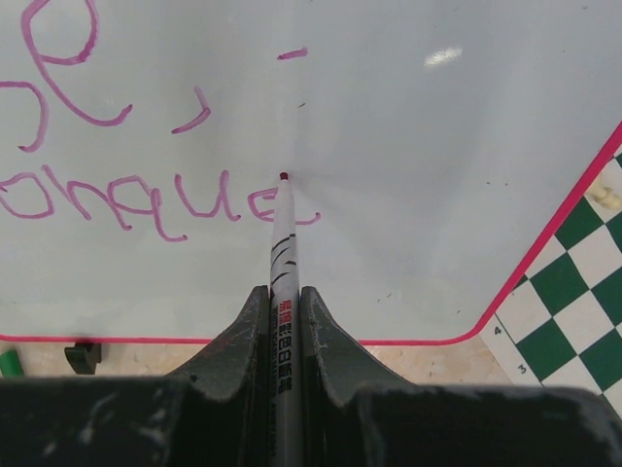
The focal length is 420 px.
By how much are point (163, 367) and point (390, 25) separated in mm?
285

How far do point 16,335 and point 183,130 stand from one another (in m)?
0.224

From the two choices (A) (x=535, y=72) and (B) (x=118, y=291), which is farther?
(B) (x=118, y=291)

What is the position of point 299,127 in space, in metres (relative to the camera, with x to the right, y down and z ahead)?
(-0.004, -0.041, 0.163)

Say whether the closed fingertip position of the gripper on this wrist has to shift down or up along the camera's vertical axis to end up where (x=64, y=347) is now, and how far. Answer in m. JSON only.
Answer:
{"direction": "down", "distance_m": 0.057}

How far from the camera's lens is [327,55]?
0.463 feet

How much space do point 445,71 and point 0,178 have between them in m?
0.189

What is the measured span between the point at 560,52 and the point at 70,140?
0.600ft

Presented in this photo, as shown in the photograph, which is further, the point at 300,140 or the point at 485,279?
the point at 485,279

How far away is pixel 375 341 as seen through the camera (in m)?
0.299

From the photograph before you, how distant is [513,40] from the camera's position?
0.138 meters

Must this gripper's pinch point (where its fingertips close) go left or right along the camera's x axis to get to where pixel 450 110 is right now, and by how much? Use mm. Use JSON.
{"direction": "right", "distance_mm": 60}

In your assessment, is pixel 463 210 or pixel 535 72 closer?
pixel 535 72

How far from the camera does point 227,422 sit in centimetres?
4.5

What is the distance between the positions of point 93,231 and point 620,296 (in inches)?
14.88

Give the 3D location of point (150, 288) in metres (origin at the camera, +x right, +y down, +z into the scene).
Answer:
(-0.096, 0.033, 0.247)

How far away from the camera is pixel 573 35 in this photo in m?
0.138

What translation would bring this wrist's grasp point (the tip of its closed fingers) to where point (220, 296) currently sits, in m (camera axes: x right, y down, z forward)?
(-0.048, 0.017, 0.106)

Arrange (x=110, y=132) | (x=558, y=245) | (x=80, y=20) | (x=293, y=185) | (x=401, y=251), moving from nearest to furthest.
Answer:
(x=80, y=20) < (x=110, y=132) < (x=293, y=185) < (x=401, y=251) < (x=558, y=245)

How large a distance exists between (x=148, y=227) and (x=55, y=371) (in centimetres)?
18.9

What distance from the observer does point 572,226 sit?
32.9 cm

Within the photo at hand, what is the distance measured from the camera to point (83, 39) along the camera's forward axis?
13.5 centimetres

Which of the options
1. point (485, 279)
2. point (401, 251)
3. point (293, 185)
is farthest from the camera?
point (485, 279)

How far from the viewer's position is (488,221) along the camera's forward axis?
0.207 m

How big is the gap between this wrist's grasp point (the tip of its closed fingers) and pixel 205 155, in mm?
69

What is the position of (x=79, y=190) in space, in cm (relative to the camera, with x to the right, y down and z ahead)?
(-10.4, -1.9, 18.6)

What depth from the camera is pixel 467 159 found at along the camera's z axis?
176 mm
